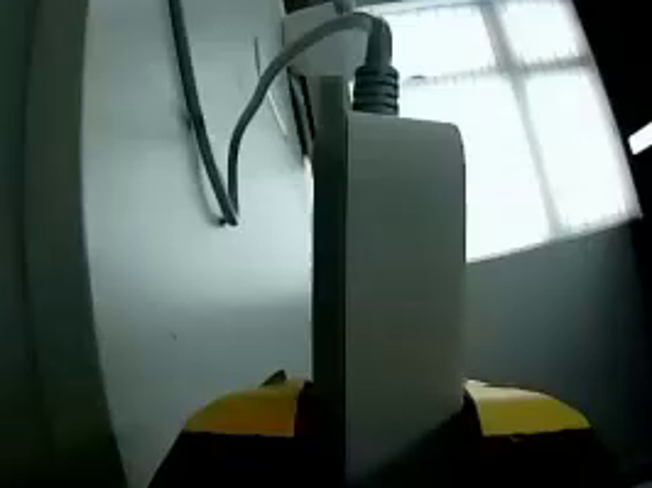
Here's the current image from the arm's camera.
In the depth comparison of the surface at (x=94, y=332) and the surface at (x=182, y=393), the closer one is the surface at (x=94, y=332).
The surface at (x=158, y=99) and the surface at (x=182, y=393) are 0.131 meters apart.
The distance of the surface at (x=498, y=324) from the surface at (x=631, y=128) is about 1.588 meters.
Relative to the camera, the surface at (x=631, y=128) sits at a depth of 2.967 meters.
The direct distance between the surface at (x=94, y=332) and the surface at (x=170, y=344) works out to 0.060 meters.
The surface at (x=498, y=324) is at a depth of 3.004 meters.
